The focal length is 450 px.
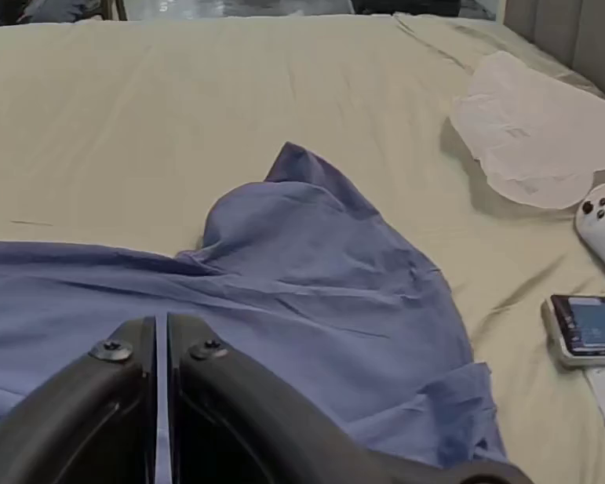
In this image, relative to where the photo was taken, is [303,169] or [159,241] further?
[303,169]

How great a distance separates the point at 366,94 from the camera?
66.0 cm

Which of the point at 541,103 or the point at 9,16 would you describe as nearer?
the point at 541,103

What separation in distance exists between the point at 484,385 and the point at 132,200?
1.169 ft

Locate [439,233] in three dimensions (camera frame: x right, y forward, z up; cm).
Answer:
(13.5, 44.0, 0.4)

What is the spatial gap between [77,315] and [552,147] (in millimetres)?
519

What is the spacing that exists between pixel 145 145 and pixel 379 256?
30.7cm

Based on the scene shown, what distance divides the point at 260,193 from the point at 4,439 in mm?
364

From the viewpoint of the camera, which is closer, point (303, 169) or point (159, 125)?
point (303, 169)

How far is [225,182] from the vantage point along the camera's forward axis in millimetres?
471

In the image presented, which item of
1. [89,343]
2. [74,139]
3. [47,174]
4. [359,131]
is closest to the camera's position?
[89,343]

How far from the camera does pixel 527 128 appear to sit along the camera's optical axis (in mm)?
481

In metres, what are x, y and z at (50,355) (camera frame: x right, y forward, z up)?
(-0.175, 0.289, -0.093)

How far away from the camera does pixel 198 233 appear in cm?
40.9

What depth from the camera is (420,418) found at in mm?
276

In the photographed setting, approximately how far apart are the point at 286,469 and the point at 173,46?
855 millimetres

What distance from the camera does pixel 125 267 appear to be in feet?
1.15

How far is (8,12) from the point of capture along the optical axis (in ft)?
3.49

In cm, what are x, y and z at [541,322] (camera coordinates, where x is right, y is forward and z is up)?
(21.0, 36.6, -7.8)

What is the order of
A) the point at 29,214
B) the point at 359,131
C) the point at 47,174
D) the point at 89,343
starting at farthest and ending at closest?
the point at 359,131, the point at 47,174, the point at 29,214, the point at 89,343

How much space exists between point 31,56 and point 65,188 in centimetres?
50.9

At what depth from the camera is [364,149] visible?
0.54 meters

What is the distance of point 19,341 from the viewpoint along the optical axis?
0.951 feet
